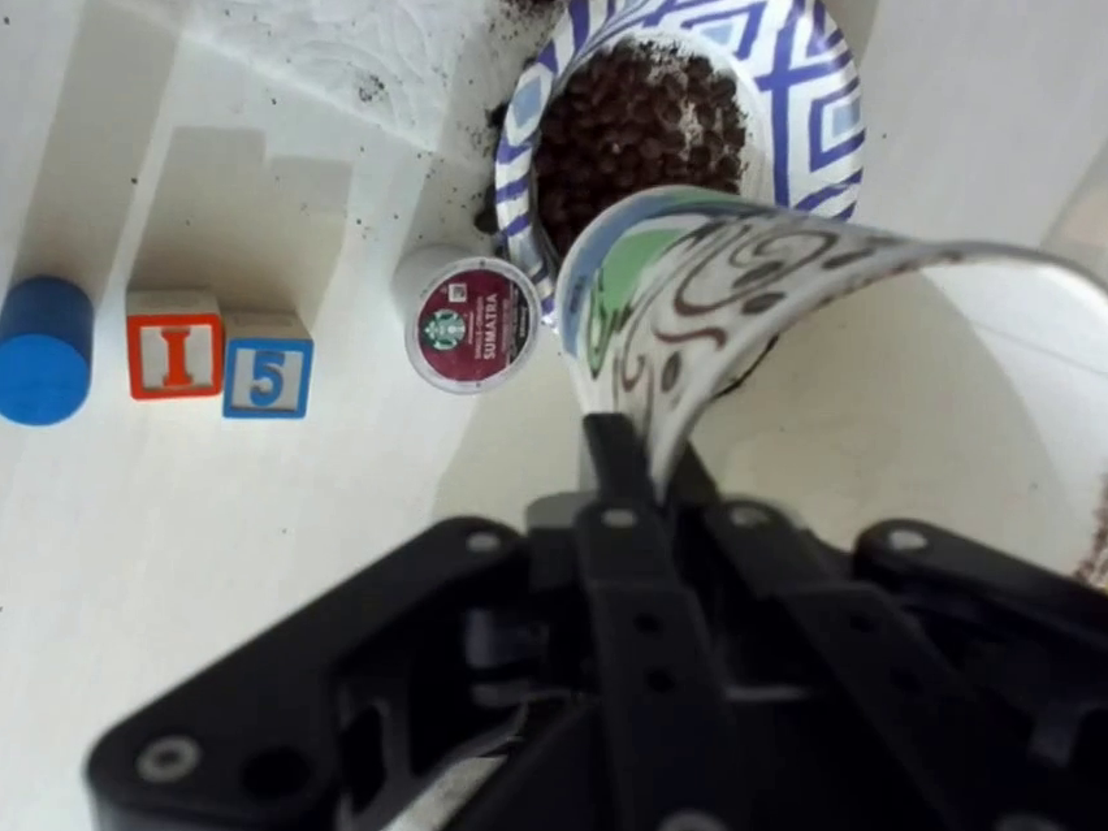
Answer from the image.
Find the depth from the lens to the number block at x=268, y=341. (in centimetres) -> roughly 32 centimetres
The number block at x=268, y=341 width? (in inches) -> roughly 1 inch
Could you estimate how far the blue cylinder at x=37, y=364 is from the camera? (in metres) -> roughly 0.28 metres
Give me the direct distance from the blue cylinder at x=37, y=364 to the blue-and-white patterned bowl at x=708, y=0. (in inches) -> roughly 10 inches
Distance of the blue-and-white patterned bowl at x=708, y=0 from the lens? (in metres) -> roughly 0.33 metres
